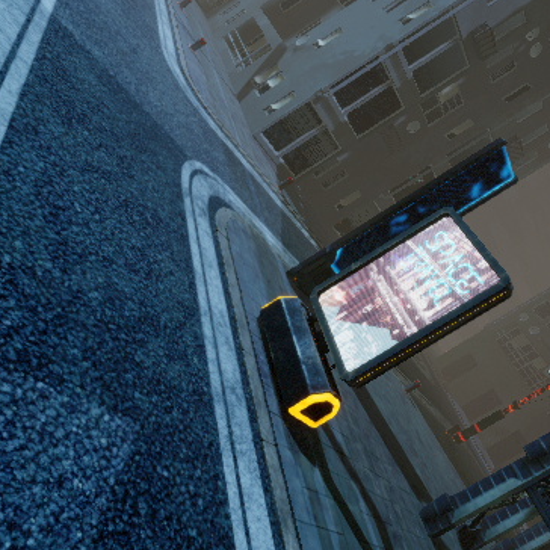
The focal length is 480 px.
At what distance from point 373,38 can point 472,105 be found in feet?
21.6

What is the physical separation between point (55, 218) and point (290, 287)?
6.30 metres

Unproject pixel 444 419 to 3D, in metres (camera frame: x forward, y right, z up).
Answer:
(21.79, 7.69, -6.32)

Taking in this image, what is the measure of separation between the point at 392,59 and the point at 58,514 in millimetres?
17106

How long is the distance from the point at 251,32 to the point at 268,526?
24.4 meters

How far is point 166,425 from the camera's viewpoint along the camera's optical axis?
450cm

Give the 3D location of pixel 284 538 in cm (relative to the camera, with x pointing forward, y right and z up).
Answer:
(513, 14, -252)

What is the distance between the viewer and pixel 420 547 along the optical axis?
8.61 metres

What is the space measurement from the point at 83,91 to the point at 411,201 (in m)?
6.40

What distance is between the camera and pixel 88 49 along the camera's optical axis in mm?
7694

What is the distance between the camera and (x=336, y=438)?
7851 millimetres

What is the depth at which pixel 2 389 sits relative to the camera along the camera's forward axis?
330cm

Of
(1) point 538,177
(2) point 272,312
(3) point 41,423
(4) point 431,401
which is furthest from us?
(1) point 538,177

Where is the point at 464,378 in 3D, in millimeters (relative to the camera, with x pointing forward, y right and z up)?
(33765, 13455, -7128)

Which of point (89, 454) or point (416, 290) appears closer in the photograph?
point (89, 454)

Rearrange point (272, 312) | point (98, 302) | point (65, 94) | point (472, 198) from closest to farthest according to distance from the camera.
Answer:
point (98, 302), point (65, 94), point (272, 312), point (472, 198)

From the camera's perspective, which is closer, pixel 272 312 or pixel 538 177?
pixel 272 312

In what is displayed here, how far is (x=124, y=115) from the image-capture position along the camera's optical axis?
24.7 feet

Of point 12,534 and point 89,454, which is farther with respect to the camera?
point 89,454

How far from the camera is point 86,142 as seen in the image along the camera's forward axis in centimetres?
596

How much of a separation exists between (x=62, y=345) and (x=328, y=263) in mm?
7259

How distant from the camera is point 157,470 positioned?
411 cm

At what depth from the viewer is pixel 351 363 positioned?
11529 millimetres
